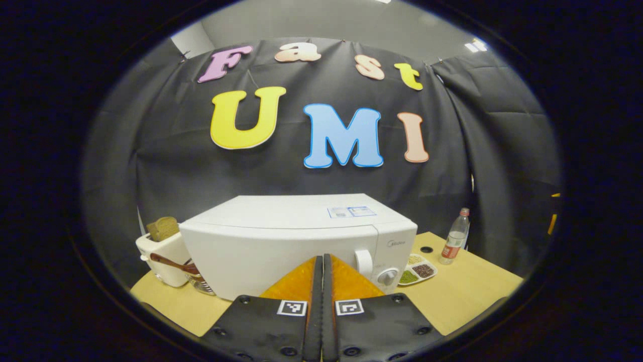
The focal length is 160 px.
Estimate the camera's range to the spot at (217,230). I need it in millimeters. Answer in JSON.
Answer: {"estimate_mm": 205}
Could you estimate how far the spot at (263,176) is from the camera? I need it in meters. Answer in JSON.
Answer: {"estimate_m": 0.617}
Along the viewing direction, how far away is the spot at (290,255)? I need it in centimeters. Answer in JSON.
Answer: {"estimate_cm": 21.5}
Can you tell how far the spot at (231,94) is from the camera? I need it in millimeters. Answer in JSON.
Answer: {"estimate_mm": 554}
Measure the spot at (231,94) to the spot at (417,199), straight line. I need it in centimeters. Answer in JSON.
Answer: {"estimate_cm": 109.0}
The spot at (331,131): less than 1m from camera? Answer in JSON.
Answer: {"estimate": true}
